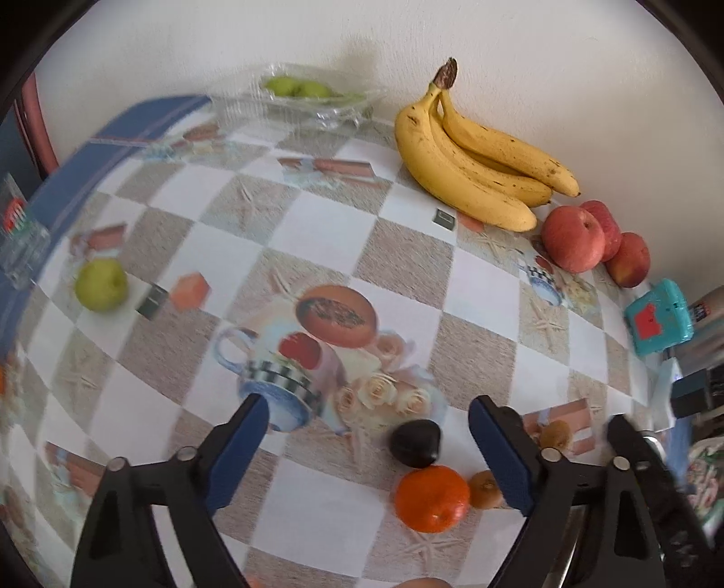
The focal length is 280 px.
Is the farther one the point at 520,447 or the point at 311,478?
the point at 311,478

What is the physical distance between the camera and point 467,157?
0.24m

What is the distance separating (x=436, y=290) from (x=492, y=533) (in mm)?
180

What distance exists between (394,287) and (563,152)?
313 millimetres

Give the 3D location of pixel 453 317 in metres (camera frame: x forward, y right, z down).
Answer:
(0.188, 0.061, -0.001)

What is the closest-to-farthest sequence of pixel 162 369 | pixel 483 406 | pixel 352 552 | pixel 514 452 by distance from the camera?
pixel 514 452
pixel 483 406
pixel 352 552
pixel 162 369

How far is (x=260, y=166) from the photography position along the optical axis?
0.22 metres

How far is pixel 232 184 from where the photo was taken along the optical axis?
201 mm

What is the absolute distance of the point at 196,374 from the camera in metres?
0.14

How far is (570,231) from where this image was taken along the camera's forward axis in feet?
0.68

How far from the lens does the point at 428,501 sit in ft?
0.36

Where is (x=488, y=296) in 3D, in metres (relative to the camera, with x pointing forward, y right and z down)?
(0.201, 0.095, -0.018)

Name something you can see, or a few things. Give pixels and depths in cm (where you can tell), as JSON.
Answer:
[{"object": "glass mug", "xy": [18, 234]}, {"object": "dark plum", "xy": [415, 443], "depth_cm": 13.4}, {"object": "clear tray", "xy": [298, 97]}, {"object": "orange tangerine", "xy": [431, 499], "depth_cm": 11.1}, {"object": "small brown fruit", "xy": [486, 484], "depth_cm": 12.9}, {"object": "green apple", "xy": [101, 285]}]

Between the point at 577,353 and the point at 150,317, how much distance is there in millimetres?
347

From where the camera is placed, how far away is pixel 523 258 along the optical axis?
0.23 meters

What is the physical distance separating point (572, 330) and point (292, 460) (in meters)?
0.26

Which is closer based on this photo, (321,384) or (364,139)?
(321,384)

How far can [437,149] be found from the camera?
219 mm
